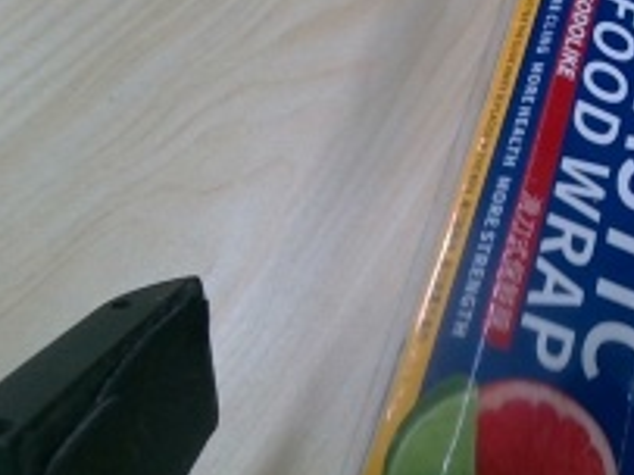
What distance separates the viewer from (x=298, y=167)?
0.593 feet

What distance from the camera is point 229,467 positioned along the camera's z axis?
0.494ft

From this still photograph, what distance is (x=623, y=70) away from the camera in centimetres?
12.8

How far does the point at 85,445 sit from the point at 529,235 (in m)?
0.074

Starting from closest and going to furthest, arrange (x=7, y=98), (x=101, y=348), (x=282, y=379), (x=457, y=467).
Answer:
(x=101, y=348), (x=457, y=467), (x=282, y=379), (x=7, y=98)

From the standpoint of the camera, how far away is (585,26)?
0.131 metres

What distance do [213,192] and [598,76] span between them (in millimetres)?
97

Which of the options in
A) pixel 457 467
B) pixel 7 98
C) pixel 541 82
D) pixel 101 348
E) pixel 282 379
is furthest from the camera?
pixel 7 98

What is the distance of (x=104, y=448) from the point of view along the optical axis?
72mm

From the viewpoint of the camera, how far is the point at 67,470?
6.6cm

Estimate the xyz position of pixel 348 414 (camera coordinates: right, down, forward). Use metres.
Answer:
(0.007, 0.040, 0.155)

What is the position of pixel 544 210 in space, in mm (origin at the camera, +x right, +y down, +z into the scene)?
(40, -5, 114)

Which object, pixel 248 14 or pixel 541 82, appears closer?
pixel 541 82

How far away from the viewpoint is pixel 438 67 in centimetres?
19.5

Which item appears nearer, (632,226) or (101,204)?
(632,226)

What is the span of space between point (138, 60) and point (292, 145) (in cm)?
4.6

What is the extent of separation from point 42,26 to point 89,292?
76 mm

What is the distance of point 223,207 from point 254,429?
5.5 centimetres

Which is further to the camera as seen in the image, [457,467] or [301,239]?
[301,239]

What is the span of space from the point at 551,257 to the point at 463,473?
3.8 cm

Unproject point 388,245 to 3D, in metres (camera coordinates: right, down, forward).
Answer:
(0.018, 0.002, 0.172)

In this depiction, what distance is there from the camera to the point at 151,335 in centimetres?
8.0

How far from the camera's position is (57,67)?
191mm
